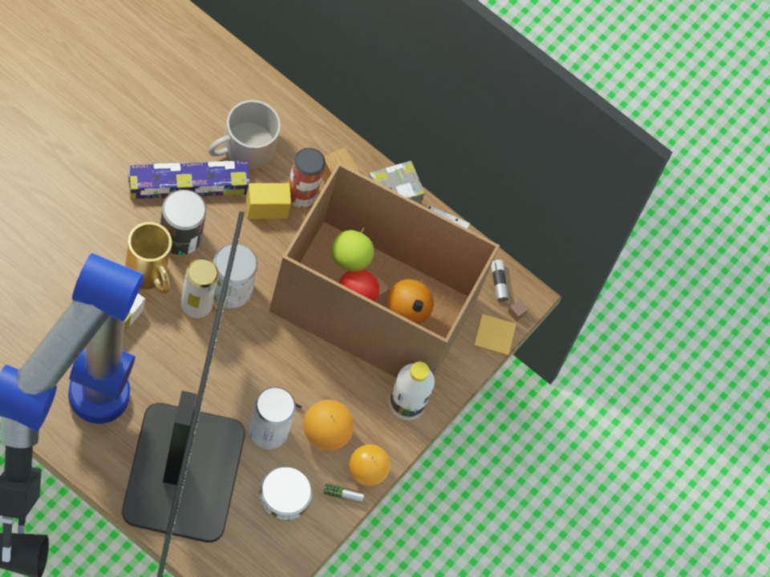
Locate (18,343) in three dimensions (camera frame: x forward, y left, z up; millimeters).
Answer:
(4644, 609, -91)

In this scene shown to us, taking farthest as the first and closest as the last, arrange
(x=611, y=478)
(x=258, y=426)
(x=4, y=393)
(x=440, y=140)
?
(x=611, y=478), (x=440, y=140), (x=258, y=426), (x=4, y=393)

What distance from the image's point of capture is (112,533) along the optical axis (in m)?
5.302

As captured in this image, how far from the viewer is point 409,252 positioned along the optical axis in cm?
475.8

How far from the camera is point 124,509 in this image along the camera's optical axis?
454.1 cm

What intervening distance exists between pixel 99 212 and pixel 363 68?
2.105ft

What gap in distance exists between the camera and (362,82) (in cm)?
517.4

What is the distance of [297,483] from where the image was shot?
4.574m

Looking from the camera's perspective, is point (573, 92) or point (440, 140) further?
point (440, 140)

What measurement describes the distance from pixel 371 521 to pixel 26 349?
99.9cm

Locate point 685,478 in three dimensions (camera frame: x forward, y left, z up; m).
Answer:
(5.514, -0.592, -0.376)

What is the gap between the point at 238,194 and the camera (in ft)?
15.779

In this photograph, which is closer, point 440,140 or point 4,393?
point 4,393

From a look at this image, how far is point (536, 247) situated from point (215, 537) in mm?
972

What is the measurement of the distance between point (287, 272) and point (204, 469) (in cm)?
35.2

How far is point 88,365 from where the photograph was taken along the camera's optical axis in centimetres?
444.4

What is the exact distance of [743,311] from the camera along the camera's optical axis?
5.683m
